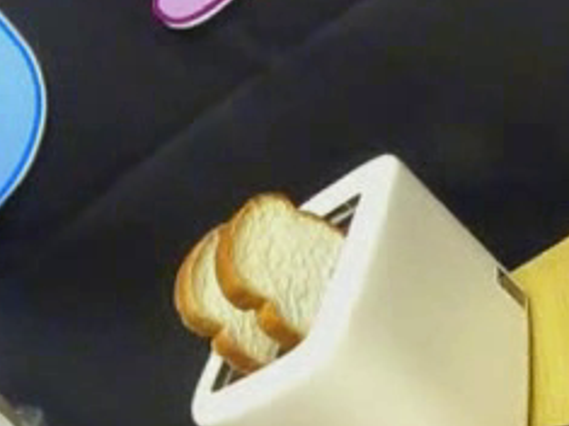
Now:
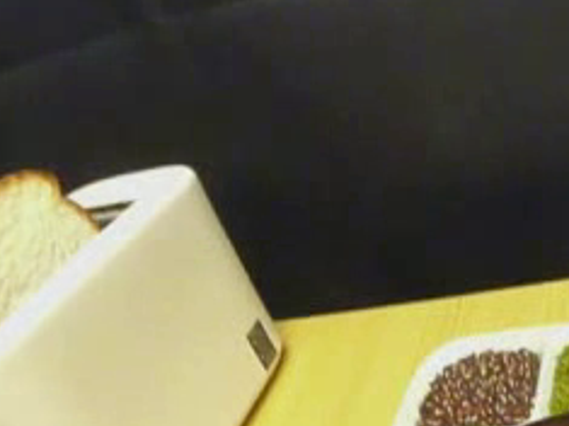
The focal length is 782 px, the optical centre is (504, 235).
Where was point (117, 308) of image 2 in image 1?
[402, 277]
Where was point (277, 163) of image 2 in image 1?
[436, 144]
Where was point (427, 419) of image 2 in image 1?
out of view
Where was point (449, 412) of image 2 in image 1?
out of view
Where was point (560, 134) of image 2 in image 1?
out of view
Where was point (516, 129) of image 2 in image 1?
out of view
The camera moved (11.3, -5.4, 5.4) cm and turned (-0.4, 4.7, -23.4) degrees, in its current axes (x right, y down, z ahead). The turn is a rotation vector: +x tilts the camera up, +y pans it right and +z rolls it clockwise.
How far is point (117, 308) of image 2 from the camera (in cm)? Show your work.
Match in image 1: (402, 277)
Lens distortion: too large to triangulate
Estimated depth ≈ 36.9 cm
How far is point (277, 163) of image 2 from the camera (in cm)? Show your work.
Match in image 1: (436, 144)
Lens distortion: too large to triangulate
Estimated depth ≈ 60.7 cm
